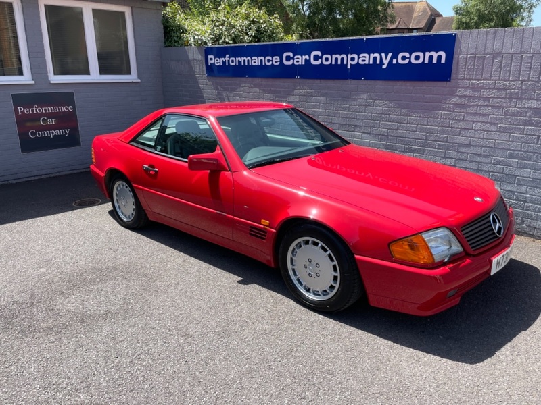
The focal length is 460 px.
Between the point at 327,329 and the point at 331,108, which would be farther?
the point at 331,108

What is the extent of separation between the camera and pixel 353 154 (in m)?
4.46

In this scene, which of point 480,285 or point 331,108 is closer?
point 480,285

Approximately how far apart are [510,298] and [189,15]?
9839 millimetres

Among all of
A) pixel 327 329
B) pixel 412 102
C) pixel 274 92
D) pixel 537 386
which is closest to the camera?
pixel 537 386

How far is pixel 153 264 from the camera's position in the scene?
4590 mm

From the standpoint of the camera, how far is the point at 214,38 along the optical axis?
9.21 m

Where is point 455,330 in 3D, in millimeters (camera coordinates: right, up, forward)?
(1341, -929, 3350)

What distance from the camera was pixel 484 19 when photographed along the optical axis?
3728 centimetres

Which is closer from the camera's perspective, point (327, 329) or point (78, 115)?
point (327, 329)

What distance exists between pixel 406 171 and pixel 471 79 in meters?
2.05

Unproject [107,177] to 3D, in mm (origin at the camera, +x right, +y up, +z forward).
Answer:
(-1977, 307, 5594)

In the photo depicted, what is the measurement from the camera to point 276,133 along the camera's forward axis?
455 cm

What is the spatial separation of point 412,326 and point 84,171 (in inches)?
288

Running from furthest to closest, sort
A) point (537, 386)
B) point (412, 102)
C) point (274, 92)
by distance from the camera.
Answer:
1. point (274, 92)
2. point (412, 102)
3. point (537, 386)

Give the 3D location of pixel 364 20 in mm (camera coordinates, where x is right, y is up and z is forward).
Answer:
(5057, 9769, 24766)

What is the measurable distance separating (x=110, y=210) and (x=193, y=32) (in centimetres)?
478

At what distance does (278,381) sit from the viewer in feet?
9.34

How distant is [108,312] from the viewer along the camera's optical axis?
12.1 ft

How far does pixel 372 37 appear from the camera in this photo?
6.00 m

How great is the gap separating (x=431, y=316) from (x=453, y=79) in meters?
3.12

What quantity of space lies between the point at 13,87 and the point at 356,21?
20.4m

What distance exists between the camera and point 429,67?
5.57m
